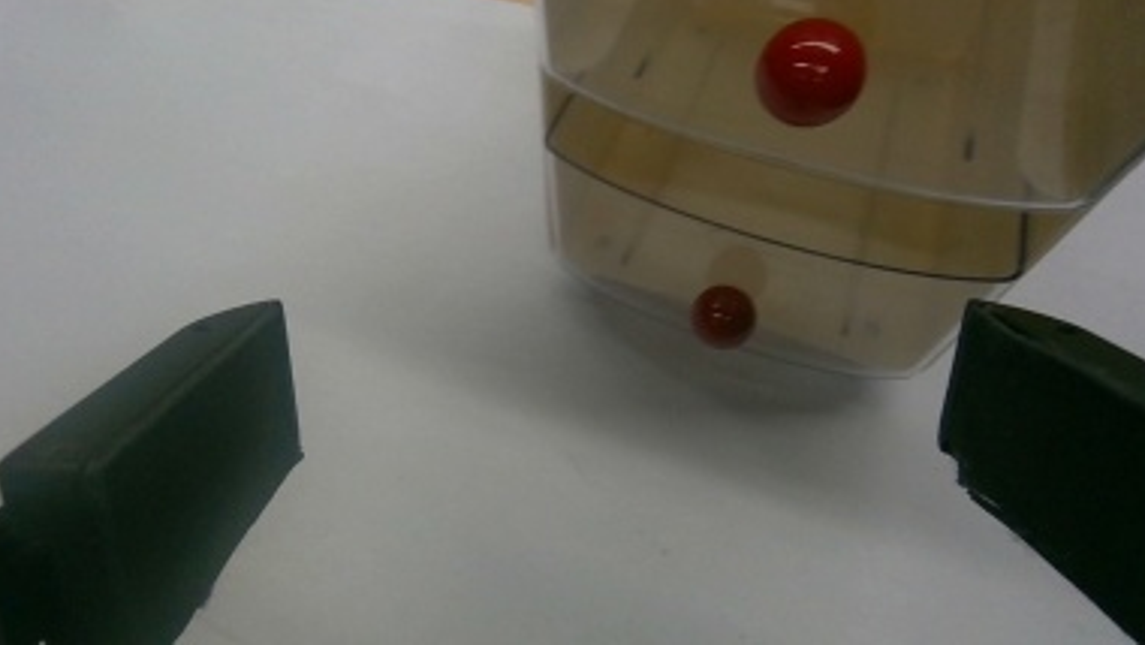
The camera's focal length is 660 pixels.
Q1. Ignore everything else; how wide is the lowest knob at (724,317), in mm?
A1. 17 mm.

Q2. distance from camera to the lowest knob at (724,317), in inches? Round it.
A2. 7 in.

